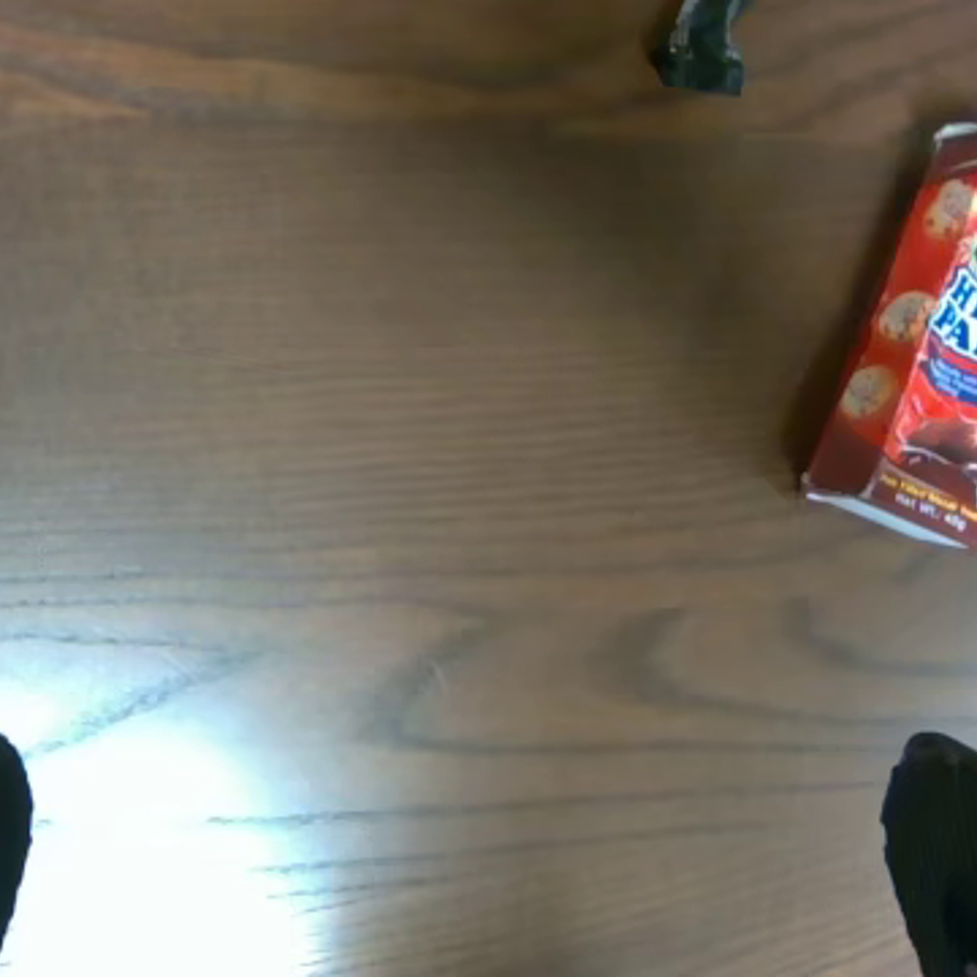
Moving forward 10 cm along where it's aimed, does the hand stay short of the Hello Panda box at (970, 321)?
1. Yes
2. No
1.
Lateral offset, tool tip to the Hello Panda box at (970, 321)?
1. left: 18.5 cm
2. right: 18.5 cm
2.
